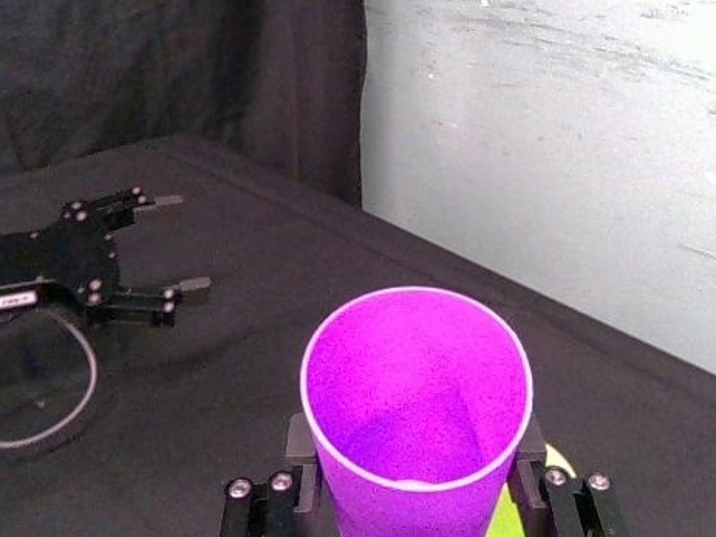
<question>From the camera's point of view, which is nearer: the surface at (565, 175) or the purple cup at (415, 409)?
[A] the surface at (565, 175) [B] the purple cup at (415, 409)</question>
<answer>B</answer>
<question>How far away from the viewer does the surface at (520, 201) sit?
[A] 171.9 centimeters [B] 82.7 centimeters</question>
<answer>B</answer>
<question>Find which of the surface at (126, 181) and the surface at (665, 68) lies farther from the camera.
[A] the surface at (126, 181) [B] the surface at (665, 68)</question>
<answer>A</answer>
<question>Could you estimate how far the surface at (158, 282) is from the camera?
[A] 12.4 centimeters [B] 26.0 centimeters [C] 54.6 centimeters [D] 114.6 centimeters</question>
<answer>C</answer>
<question>So how far away from us is the surface at (495, 288) in this picture?
[A] 53.1 centimeters [B] 74.8 centimeters [C] 26.8 centimeters [D] 37.7 centimeters</question>
<answer>A</answer>
<question>Is the surface at (95, 25) less than 200 centimeters from the camera?
[A] Yes [B] No</question>
<answer>A</answer>
